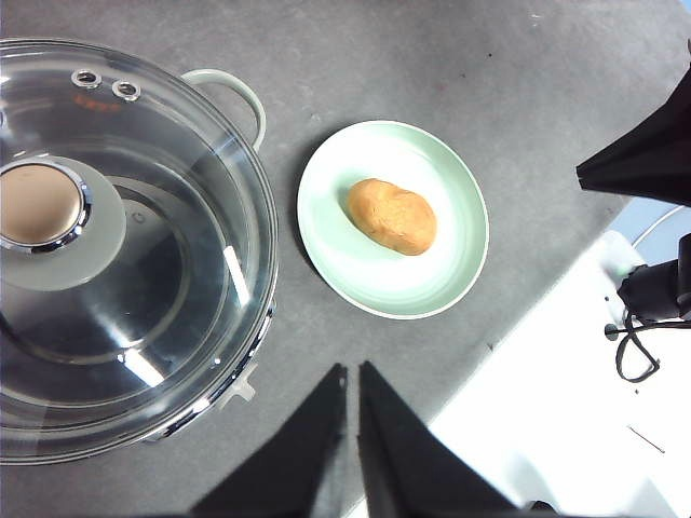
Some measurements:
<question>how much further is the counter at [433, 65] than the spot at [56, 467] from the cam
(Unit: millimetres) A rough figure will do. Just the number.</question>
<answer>209</answer>
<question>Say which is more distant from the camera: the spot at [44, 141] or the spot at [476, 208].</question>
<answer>spot at [476, 208]</answer>
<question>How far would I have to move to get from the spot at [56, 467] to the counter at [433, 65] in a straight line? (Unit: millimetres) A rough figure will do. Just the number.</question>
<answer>533</answer>
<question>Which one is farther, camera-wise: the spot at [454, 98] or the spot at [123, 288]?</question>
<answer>spot at [454, 98]</answer>
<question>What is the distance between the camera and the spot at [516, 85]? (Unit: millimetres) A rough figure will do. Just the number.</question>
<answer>607</answer>
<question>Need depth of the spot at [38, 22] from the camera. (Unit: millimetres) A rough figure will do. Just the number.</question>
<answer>438</answer>
